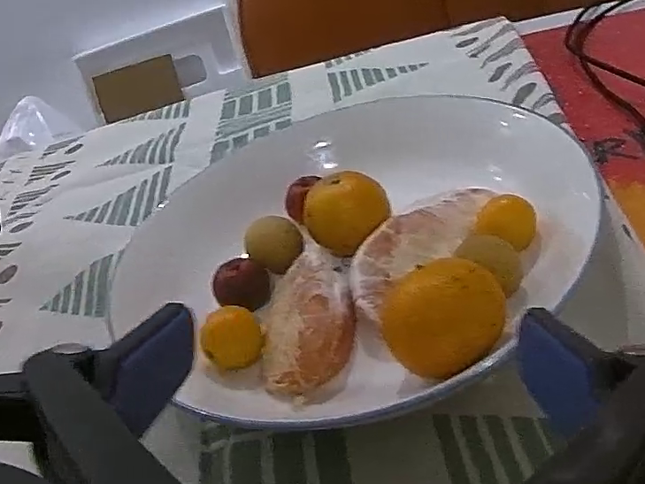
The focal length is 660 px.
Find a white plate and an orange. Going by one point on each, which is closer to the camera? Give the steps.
White plate: pixel (424, 146), depth ≈ 32.4 cm
Orange: pixel (444, 314), depth ≈ 20.1 cm
Comparison: 20.1 < 32.4
Closer to the camera: orange
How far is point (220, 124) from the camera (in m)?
0.474
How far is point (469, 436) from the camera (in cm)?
20.0
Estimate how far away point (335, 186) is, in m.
0.288
